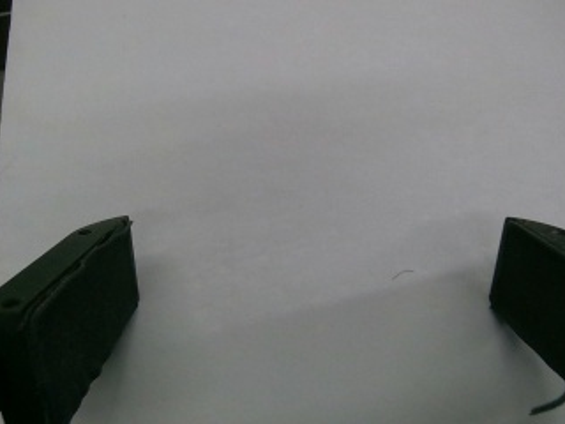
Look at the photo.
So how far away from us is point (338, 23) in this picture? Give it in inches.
5.6 in

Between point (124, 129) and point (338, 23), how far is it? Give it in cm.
8.6 cm

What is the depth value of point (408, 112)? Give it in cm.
12.5 cm

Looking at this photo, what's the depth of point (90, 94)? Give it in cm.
12.9 cm

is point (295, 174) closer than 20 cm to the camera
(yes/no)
yes

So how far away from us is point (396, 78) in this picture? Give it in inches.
5.2 in

